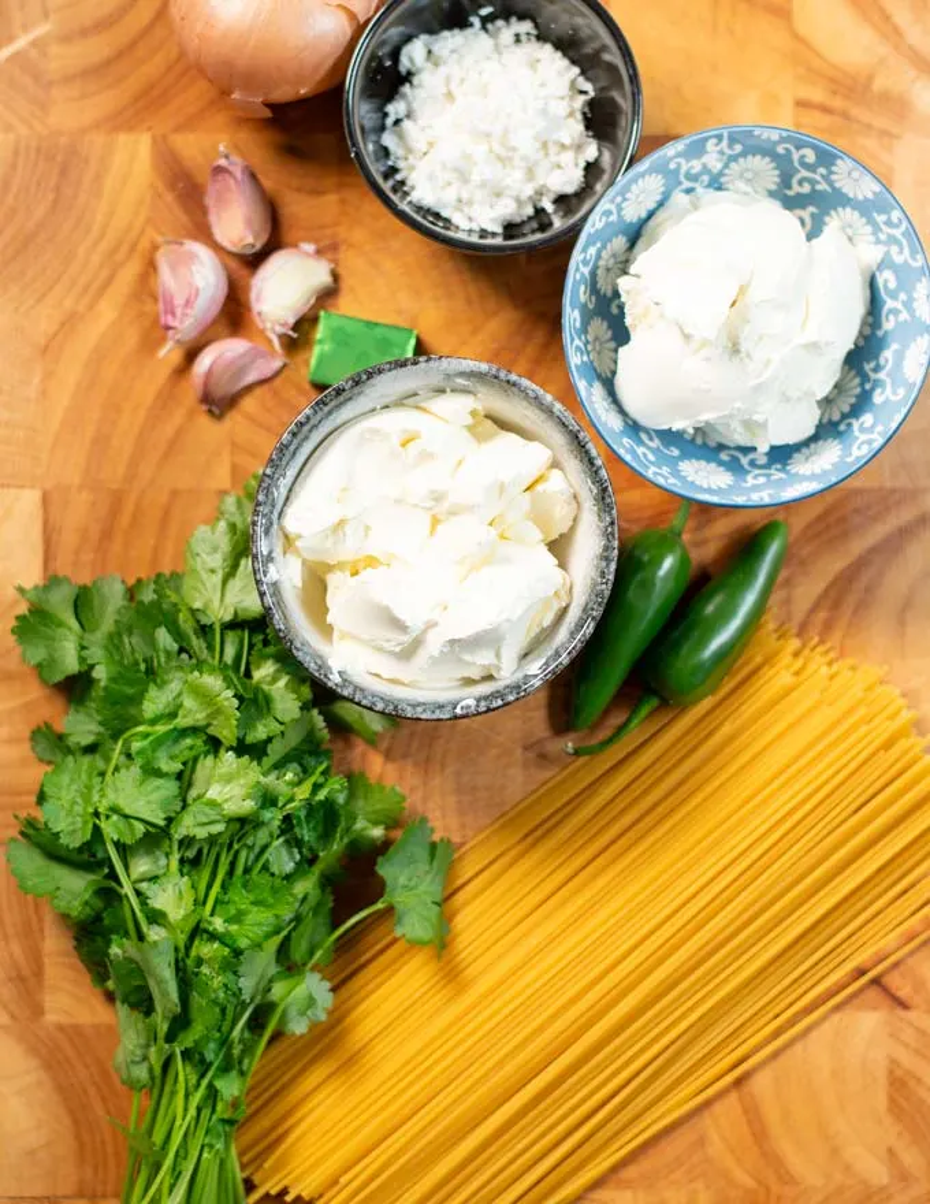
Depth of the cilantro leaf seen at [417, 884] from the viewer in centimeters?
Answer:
The cilantro leaf seen at [417, 884] lies at roughly 65.1 centimetres from the camera.
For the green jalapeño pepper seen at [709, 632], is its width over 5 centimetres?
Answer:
Nope
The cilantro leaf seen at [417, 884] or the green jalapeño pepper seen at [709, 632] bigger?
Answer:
Of the cilantro leaf seen at [417, 884] and the green jalapeño pepper seen at [709, 632], the object with the longer maximum extent is the green jalapeño pepper.
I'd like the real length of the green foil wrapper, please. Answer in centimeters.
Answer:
The longest side of the green foil wrapper is approximately 3.5 centimetres.
